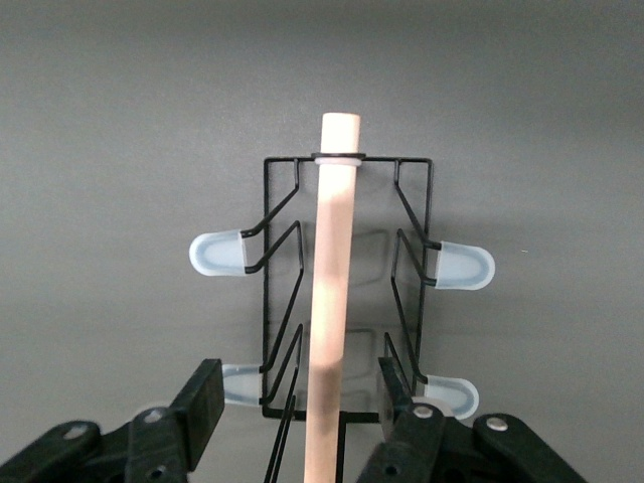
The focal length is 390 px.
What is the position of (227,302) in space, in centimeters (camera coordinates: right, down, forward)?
(-8.4, 4.9, 33.6)

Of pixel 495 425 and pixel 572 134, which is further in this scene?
pixel 572 134

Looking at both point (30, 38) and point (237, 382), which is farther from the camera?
point (30, 38)

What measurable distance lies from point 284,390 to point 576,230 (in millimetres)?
277

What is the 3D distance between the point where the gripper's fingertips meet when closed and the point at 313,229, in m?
0.174

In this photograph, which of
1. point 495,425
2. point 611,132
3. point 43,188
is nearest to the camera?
point 495,425

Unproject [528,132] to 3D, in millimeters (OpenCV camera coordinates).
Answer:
(157, -87, 298)

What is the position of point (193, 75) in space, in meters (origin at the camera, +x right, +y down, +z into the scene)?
(-0.104, -0.135, 0.307)

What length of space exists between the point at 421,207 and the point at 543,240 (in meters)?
0.102

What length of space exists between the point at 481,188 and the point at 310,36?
6.98 inches

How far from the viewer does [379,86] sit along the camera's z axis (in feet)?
0.983

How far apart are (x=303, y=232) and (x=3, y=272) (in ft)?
0.888

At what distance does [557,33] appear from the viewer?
286mm

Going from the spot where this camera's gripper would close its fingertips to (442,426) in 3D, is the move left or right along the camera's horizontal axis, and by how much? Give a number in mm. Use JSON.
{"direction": "right", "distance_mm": 43}

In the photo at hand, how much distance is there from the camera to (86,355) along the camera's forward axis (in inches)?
13.86

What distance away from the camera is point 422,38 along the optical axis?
11.50 inches

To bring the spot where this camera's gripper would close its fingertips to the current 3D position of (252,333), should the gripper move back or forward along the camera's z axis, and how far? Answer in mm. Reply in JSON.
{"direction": "forward", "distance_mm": 175}

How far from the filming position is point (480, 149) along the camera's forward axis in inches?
11.90

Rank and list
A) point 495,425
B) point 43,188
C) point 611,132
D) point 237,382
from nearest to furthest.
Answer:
point 495,425 < point 237,382 < point 611,132 < point 43,188

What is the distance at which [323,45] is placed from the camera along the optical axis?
0.297 meters

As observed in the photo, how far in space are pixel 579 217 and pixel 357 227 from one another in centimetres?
17.5

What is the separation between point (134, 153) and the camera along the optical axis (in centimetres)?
32.0

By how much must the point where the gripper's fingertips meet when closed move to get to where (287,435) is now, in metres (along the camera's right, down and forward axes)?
(-0.024, 0.110, 0.189)

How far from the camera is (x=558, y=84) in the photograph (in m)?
0.291

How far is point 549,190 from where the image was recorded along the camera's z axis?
0.304 metres

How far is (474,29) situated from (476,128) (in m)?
0.072
